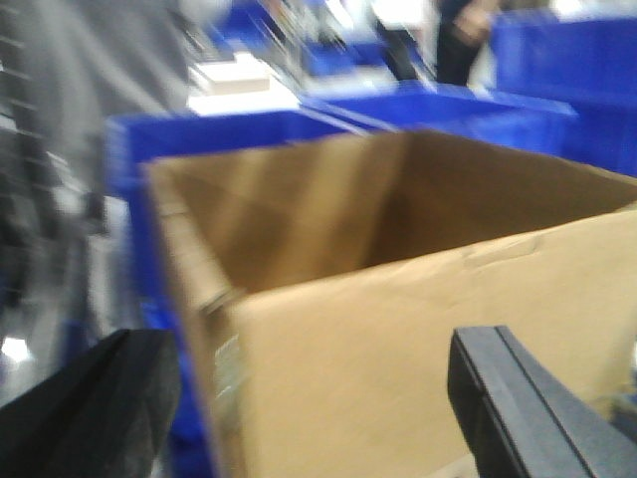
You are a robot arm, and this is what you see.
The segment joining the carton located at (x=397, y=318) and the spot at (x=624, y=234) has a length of 6.5 inches.
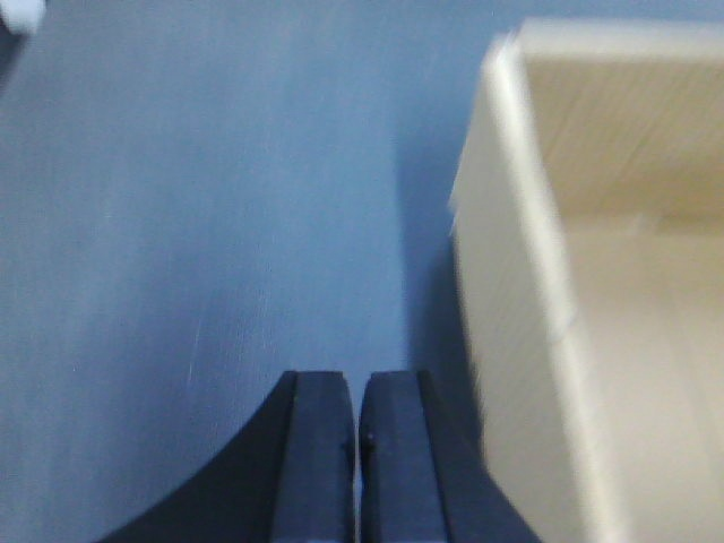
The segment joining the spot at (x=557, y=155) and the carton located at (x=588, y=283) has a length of 4.0 inches.
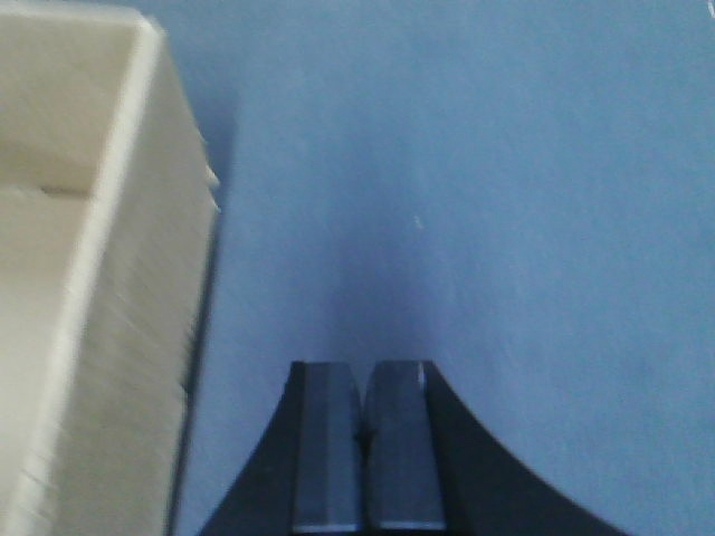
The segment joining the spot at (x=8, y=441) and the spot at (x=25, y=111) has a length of 8.0 inches.
